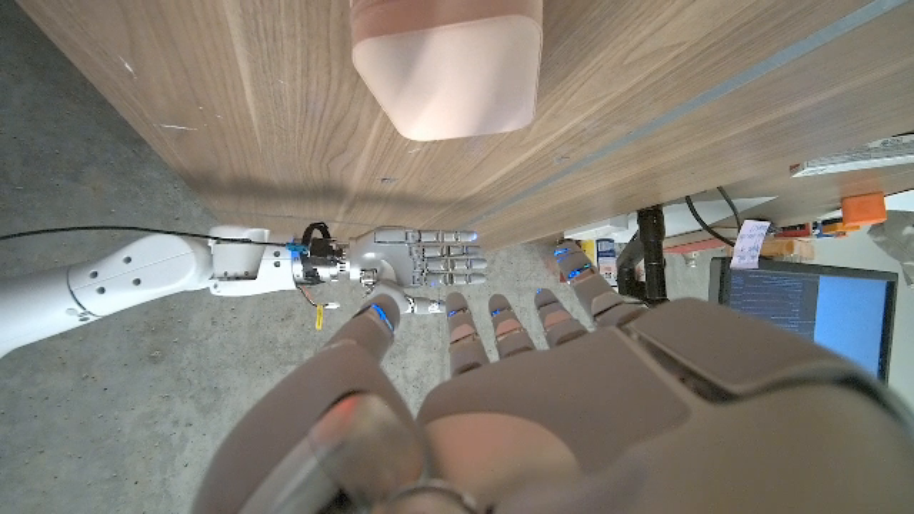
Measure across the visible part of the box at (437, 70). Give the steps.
Actual size ≈ 9.7 cm
Opposite edges: (356, 70), (539, 70)
Apparent size = 539 − 356 = 183 px
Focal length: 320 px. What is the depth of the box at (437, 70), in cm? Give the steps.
Distance = focal length × actual size / apparent size = 320 × 9.7 / 183 = 17.0 cm
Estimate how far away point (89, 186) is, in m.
0.67
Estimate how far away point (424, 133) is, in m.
0.22
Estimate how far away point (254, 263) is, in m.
0.45
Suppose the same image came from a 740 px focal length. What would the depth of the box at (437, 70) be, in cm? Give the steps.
Distance = focal length × actual size / apparent size = 740 × 9.7 / 183 = 39.2 cm
